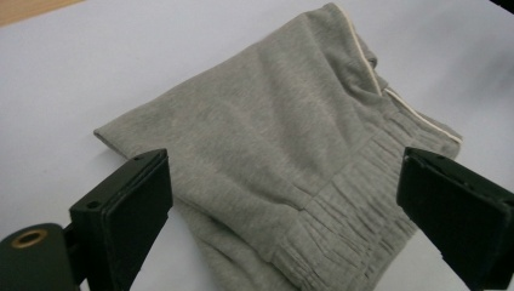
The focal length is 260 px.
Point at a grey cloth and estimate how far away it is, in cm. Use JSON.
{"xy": [286, 129], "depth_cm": 19.0}
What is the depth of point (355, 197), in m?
0.164
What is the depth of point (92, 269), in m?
0.062
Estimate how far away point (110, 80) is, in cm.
22.5
